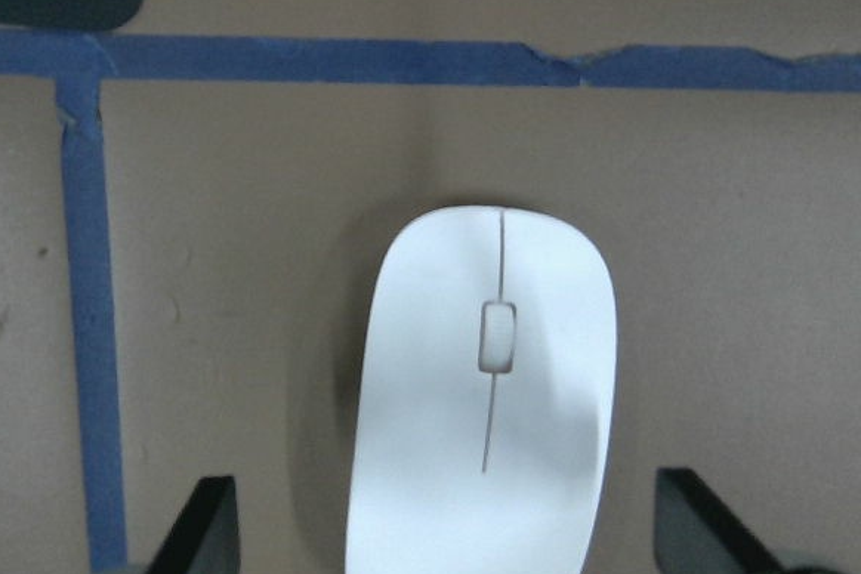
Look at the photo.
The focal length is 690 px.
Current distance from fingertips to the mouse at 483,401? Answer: Approximately 0.9 in.
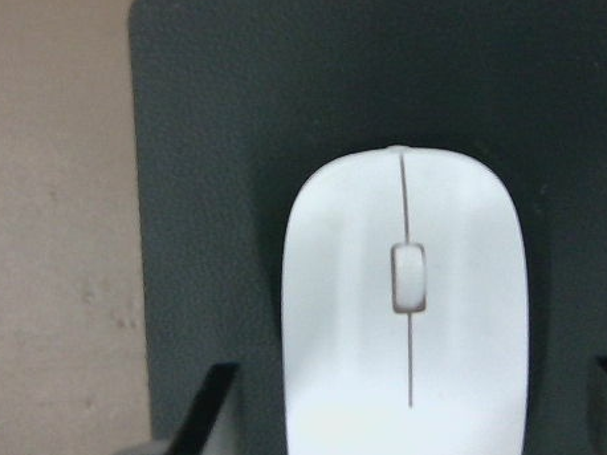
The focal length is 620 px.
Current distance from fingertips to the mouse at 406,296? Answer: Approximately 1.3 in.
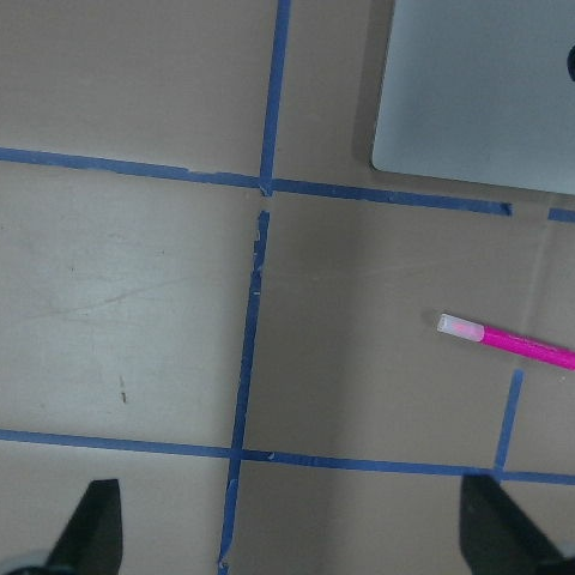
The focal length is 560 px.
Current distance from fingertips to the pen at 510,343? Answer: Approximately 15.1 in.
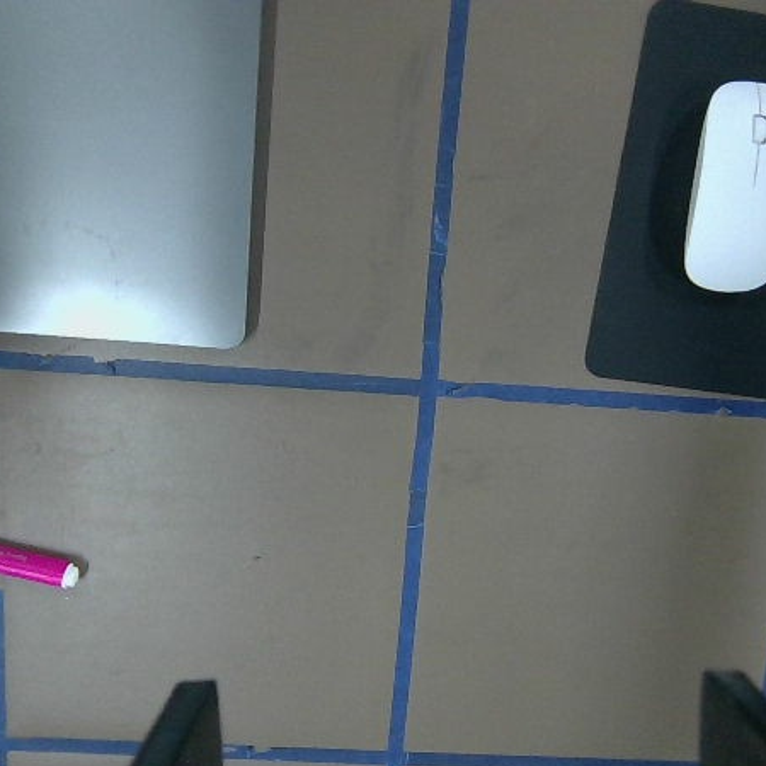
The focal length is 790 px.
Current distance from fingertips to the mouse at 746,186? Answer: Approximately 14.3 in.
